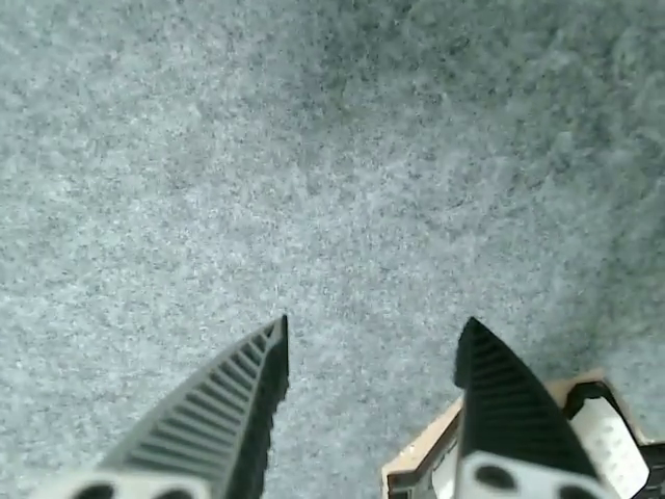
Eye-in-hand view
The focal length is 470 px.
1. How far is the spot at <152, 287> located from the spot at <582, 36>?
1. 7 inches 2. 2 inches 3. 4 inches 4. 1 inch
1
2. Say the depth of the spot at <582, 36>.
1. 7 inches 2. 3 inches 3. 13 inches 4. 26 inches
1
3. How far from the spot at <507, 469> is the spot at <281, 53>?
1. 5 inches 2. 2 inches 3. 3 inches 4. 10 inches
1
4. Please tell me whether the spot at <507, 469> or the spot at <38, 161> is farther from the camera.
1. the spot at <38, 161> 2. the spot at <507, 469>
1
5. what is distance of the spot at <281, 53> to the camera
1. 6 inches 2. 11 inches 3. 4 inches 4. 19 inches
1
